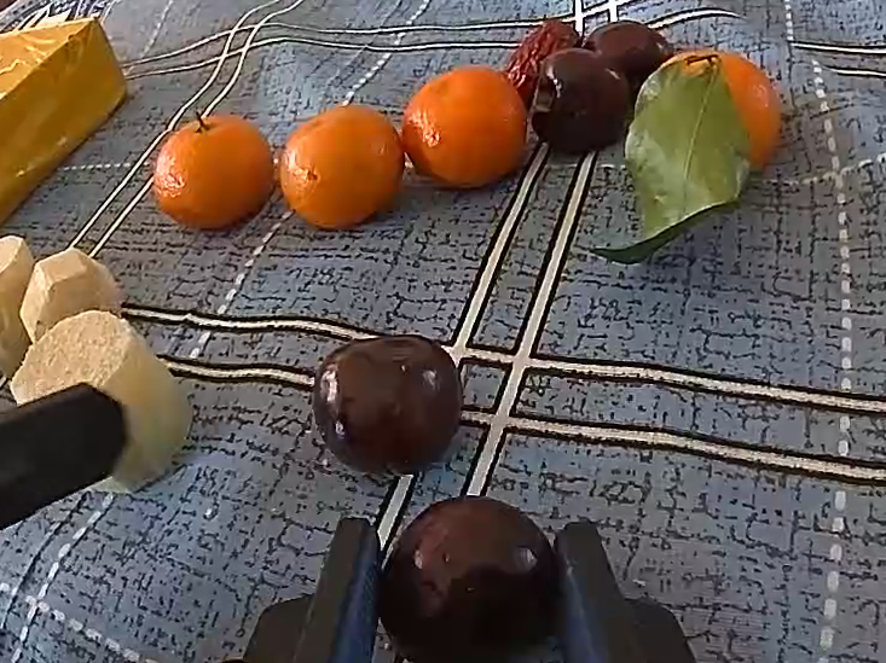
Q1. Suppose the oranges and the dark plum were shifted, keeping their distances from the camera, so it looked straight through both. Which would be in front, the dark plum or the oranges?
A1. the dark plum

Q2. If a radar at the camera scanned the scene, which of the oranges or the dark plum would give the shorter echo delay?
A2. the dark plum

